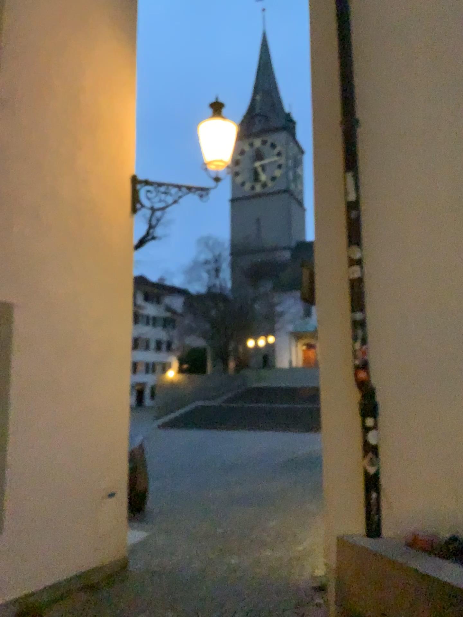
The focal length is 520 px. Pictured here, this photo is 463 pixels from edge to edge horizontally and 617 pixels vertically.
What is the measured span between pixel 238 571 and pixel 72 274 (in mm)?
3007

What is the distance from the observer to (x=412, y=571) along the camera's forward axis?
9.44ft

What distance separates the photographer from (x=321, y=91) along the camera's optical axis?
13.1 ft

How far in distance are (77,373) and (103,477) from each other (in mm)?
1065

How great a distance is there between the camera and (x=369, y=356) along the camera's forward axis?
369 centimetres

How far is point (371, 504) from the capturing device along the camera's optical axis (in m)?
3.61

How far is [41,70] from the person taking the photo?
14.7ft

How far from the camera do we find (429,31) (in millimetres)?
3760

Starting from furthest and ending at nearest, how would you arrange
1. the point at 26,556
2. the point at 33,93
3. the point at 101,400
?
the point at 101,400, the point at 33,93, the point at 26,556

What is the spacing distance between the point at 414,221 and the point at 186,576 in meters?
3.52

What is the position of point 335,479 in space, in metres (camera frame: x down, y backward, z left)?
(1.22, -3.57, -0.72)

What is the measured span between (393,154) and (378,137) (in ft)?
0.58

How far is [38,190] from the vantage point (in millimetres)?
4320

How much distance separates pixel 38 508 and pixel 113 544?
1.08m

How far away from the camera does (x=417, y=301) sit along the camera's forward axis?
356 cm

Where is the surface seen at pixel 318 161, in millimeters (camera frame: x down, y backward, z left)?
(-1059, -3934, -662)

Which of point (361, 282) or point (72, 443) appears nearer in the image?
point (361, 282)

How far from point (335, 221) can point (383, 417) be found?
1409mm

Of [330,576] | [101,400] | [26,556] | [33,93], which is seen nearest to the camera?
[330,576]

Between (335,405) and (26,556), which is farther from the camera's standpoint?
(26,556)

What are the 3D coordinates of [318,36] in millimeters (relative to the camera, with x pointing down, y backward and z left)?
(-2061, -4043, -681)

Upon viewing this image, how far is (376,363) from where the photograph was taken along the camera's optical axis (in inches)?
143
